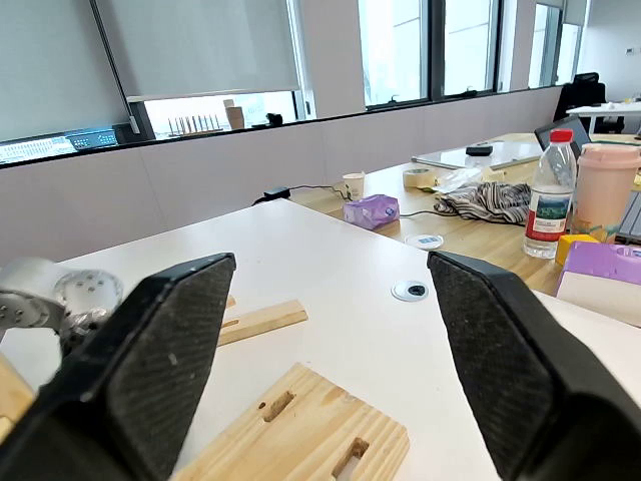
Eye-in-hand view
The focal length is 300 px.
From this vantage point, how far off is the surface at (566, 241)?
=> Around 20.8 inches.
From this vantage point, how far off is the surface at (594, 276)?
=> Around 16.0 inches.
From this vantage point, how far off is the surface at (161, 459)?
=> Around 2.5 inches.
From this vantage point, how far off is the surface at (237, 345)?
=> Around 17.4 inches.
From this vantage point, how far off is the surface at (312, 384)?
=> Around 12.7 inches.
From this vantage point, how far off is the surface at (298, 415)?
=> Around 11.4 inches.
